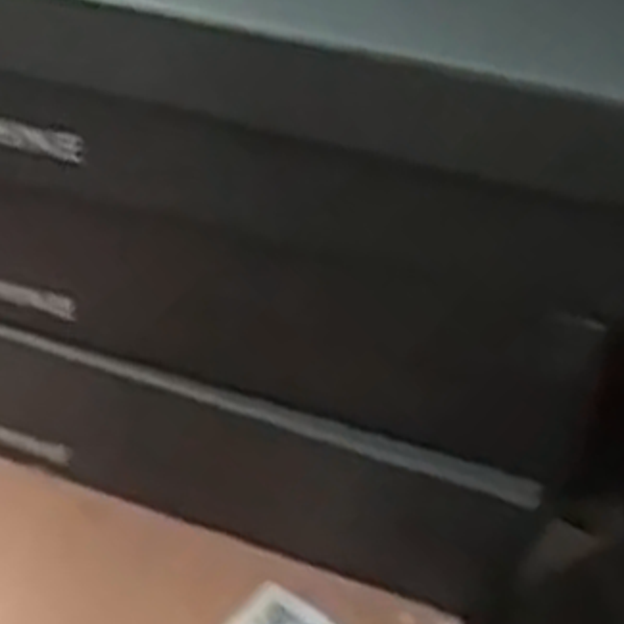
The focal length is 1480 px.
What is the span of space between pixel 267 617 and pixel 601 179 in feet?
0.871

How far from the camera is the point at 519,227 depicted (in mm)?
501

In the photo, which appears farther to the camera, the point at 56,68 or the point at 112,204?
the point at 112,204

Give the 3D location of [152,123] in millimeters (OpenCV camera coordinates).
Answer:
(-55, -65, 507)

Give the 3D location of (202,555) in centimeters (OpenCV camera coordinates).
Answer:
(-4.9, 10.8, 66.3)

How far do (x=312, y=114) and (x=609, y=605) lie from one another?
642 mm

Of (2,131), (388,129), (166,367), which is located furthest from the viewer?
(166,367)

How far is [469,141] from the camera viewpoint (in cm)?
47.3

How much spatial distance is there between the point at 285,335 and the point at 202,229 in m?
0.058

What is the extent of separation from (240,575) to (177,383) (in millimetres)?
95

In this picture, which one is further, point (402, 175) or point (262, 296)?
point (262, 296)

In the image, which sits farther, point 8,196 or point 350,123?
point 8,196

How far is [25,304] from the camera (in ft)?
2.013

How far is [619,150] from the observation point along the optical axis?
0.462 metres

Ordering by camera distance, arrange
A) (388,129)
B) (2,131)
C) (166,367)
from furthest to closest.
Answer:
(166,367) → (2,131) → (388,129)

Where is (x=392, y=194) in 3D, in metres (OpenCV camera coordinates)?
(0.027, -0.040, 0.507)

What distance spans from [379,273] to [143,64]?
4.64 inches

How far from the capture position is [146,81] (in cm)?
49.2

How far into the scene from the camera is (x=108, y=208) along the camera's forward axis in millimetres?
555

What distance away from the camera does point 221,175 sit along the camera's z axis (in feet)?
1.709

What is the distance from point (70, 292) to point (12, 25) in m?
0.143

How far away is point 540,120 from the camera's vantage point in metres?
0.459

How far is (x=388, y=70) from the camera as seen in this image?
459mm
